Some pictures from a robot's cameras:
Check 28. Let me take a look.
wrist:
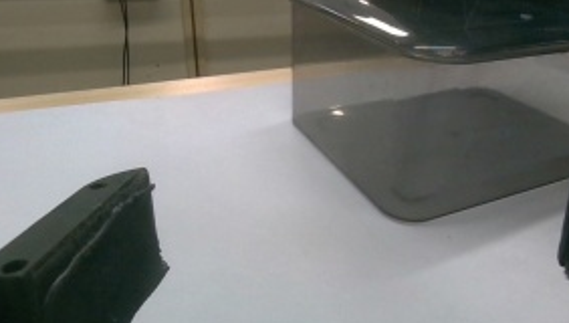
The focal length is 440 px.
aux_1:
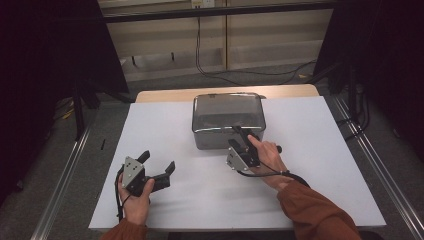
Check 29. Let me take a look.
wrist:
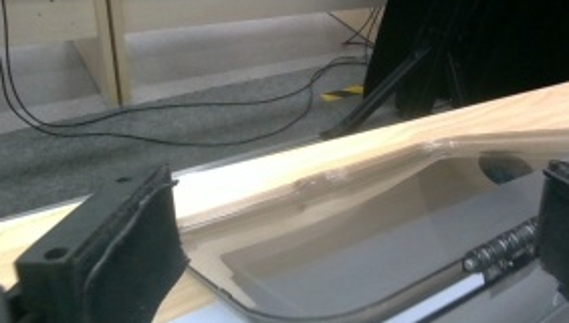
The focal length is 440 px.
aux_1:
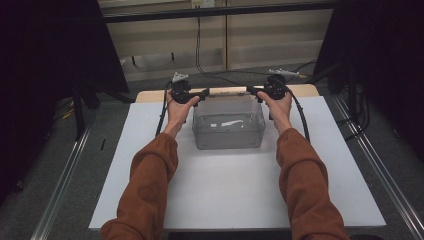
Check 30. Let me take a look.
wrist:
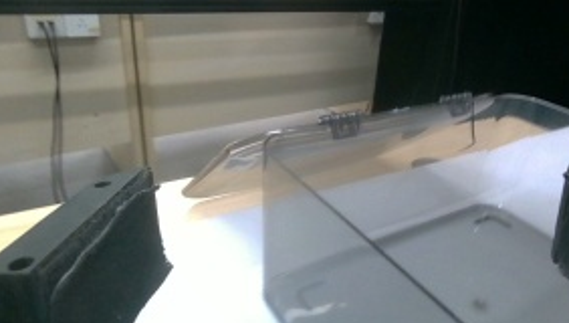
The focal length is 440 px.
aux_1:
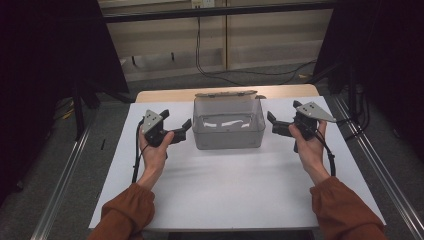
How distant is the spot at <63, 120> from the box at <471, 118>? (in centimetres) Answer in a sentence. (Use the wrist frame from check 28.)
The direct distance between the box at <471, 118> and the spot at <63, 120> works out to 30.0 cm.
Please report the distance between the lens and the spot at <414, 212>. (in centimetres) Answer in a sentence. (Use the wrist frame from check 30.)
Looking through the camera, the spot at <414, 212> is about 33.8 cm away.
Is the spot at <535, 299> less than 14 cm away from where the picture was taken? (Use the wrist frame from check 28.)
No
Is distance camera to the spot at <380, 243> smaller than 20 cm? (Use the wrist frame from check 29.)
No
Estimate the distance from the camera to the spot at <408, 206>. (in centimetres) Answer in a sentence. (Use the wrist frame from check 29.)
In camera coordinates, the spot at <408, 206> has a depth of 27.1 cm.
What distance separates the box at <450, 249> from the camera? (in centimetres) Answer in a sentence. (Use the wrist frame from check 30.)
From the lens, the box at <450, 249> is about 30.9 cm away.
